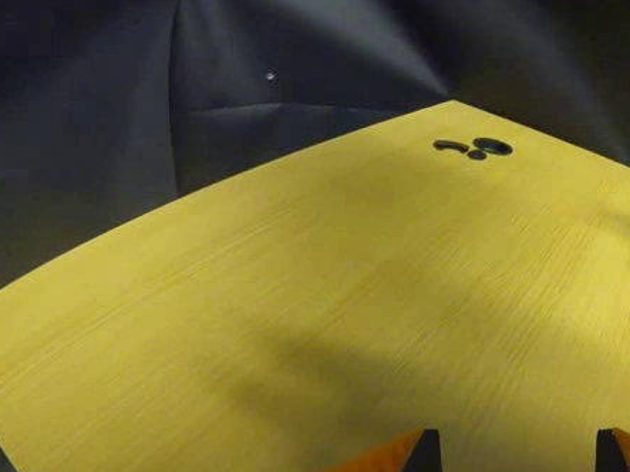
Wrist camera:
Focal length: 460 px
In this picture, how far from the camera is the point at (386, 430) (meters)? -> Approximately 0.220 meters.
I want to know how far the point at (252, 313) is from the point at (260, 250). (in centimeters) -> They're about 7.0 centimeters apart.
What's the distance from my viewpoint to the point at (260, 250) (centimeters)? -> The point at (260, 250) sits about 35.2 centimeters away.
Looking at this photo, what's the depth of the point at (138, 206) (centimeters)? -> Approximately 72.9 centimeters.
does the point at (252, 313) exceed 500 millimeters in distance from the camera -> Nope.
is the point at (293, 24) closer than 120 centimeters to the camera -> Yep.
